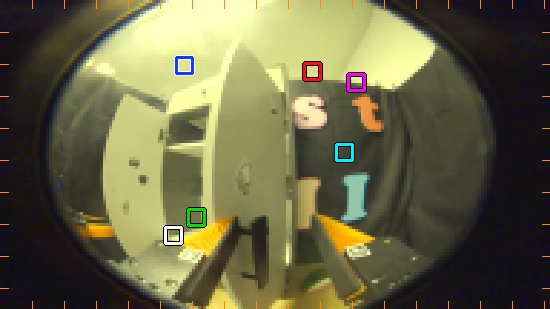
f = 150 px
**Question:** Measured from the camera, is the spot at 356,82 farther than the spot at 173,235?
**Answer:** yes

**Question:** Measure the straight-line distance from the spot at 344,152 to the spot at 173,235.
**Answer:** approx. 887mm

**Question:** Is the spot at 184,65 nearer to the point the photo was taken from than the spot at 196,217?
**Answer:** no

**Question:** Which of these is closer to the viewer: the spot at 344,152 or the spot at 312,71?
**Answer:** the spot at 344,152

